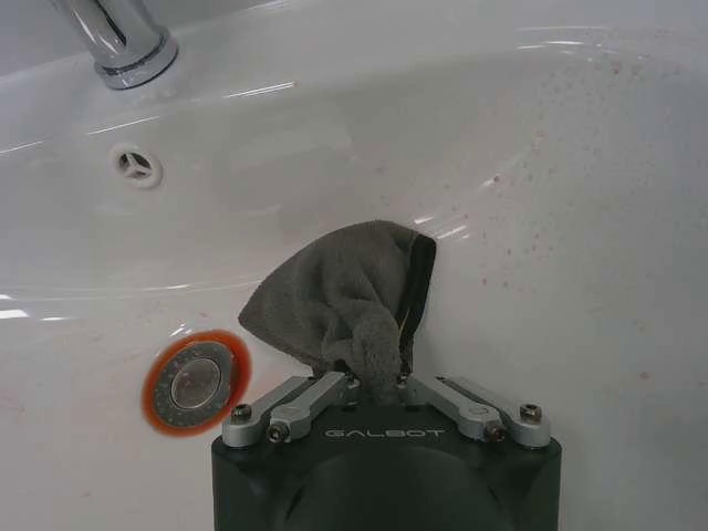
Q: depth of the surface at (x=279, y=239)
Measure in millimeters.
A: Estimated at 269 mm.
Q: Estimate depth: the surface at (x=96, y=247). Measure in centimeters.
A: Roughly 28.8 cm.
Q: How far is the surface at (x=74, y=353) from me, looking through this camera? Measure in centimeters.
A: It's roughly 29.8 cm from the lens.
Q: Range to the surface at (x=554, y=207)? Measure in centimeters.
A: I'd estimate 20.0 cm.
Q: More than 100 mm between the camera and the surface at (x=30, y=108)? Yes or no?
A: yes
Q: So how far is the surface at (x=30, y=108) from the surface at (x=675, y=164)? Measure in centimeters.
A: Straight line: 35.6 cm.
